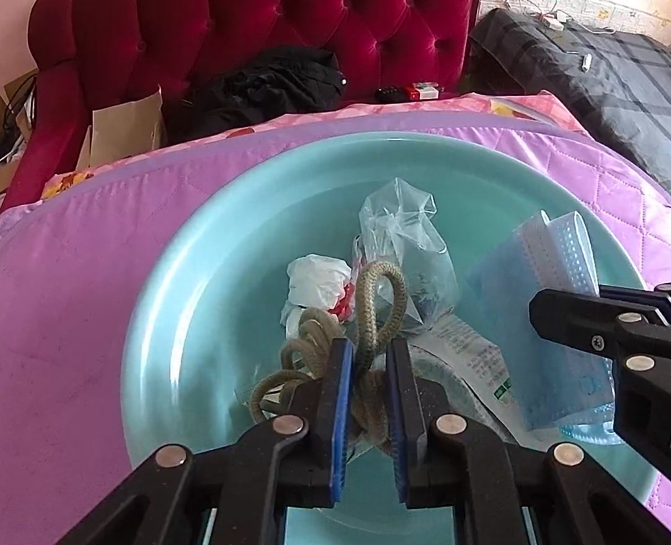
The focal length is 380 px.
farther from camera (the grey plaid blanket seen at (638, 115) vs the surface at (360, 353)) = the grey plaid blanket seen at (638, 115)
Euclidean distance the grey plaid blanket seen at (638, 115) to the purple quilted cover seen at (49, 307) = 1.291 m
direct distance the surface at (235, 218)–the surface at (276, 254) = 0.038 m
the surface at (276, 254) camera range = 0.231 m
sensor-to-surface at (461, 89) distance = 1.260 m
foreground pick, the purple quilted cover seen at (49, 307) vs the surface at (622, 127) = the purple quilted cover seen at (49, 307)
the surface at (517, 141)–the surface at (622, 127) distance = 0.674 m
